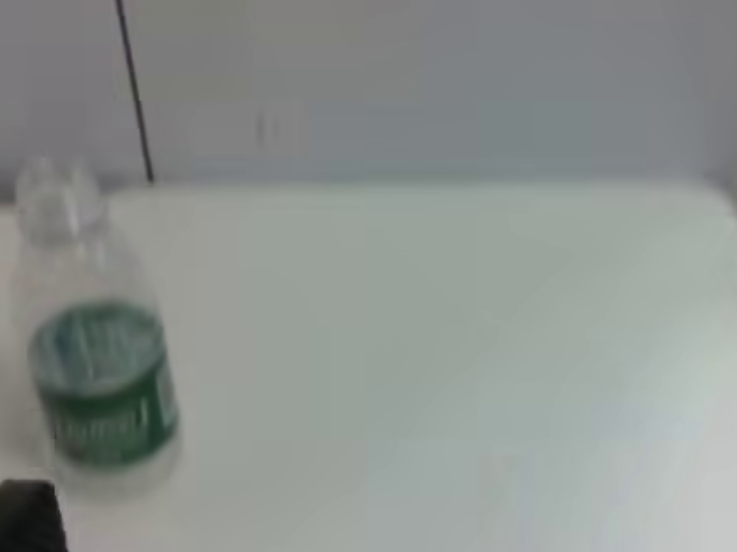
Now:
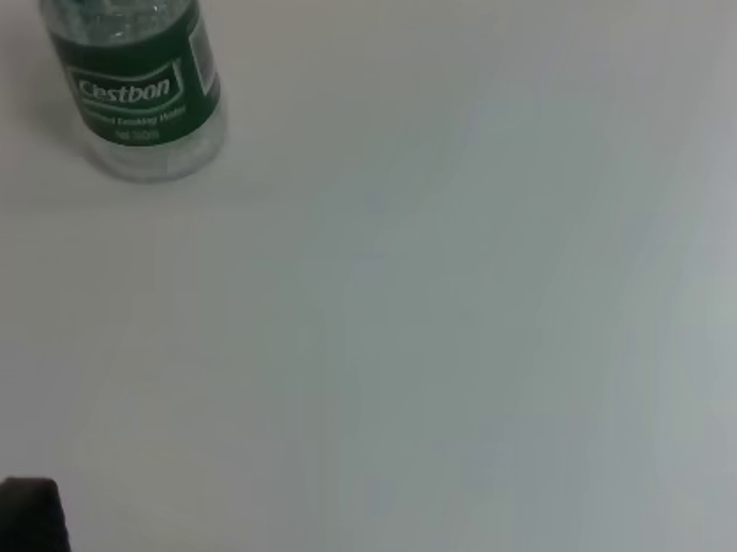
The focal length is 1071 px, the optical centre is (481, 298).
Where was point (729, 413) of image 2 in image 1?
out of view
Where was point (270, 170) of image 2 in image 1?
[217, 483]
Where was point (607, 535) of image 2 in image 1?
out of view
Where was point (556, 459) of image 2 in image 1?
out of view
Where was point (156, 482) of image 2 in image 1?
out of view
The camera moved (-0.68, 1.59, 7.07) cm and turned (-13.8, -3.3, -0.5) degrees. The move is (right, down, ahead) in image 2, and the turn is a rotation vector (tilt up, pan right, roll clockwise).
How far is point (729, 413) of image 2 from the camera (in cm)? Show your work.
Match in image 1: out of view, so can't triangulate
Depth by eye ≈ 40.1 cm
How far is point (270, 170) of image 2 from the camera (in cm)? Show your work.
Match in image 1: (217, 483)
Lens distortion: small
With the camera's turn undone = (217, 483) rotated by (13.8, 3.3, 0.5) degrees = (284, 220)
Parallax in y = 220 - 170 = 50 px
Pixels from centre = 220 - 298 = -78 px
Depth = (focal length * move down - pixels from centre * move ahead) / parallax = (1071 * 1.59 - (-78) * 7.07) / 50 = (1702.89 - (-551.46)) / 50 = 2254.35 / 50 = 45.1 cm
